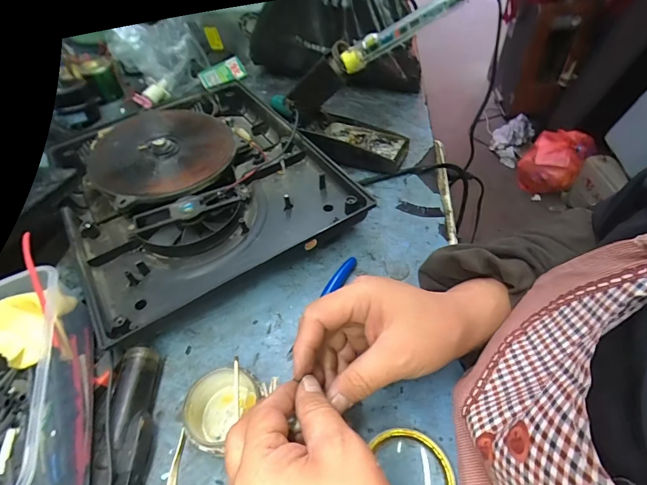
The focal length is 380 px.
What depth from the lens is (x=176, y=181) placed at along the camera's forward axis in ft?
1.488

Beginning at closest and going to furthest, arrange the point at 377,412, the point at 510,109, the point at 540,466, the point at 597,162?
the point at 540,466 < the point at 377,412 < the point at 597,162 < the point at 510,109

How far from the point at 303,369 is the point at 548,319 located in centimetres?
16.5

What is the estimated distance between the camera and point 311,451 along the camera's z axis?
0.208m

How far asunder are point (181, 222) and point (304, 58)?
1.483 feet

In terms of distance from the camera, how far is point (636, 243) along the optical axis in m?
0.197

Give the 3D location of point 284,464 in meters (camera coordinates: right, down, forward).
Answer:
(-0.020, 0.115, 0.194)

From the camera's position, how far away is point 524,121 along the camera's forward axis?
189.6cm

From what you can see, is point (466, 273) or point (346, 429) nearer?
point (346, 429)

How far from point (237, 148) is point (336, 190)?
15.6cm

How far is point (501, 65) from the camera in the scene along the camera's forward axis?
194.5cm

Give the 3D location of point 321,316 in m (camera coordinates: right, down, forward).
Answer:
(-0.001, 0.052, 0.267)

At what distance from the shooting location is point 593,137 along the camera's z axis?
145.7 centimetres

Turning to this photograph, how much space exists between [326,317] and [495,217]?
1405 millimetres

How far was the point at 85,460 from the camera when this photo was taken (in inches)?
10.60

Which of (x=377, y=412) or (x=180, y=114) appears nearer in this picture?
(x=377, y=412)

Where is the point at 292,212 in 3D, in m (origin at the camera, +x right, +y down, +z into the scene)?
(-0.036, -0.035, 0.435)

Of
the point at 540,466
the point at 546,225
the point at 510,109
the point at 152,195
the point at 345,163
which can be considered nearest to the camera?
the point at 540,466

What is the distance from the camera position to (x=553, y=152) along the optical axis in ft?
5.103

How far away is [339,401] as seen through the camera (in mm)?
261

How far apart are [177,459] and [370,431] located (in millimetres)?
154

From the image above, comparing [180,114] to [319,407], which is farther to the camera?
[180,114]

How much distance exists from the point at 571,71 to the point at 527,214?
0.703 meters
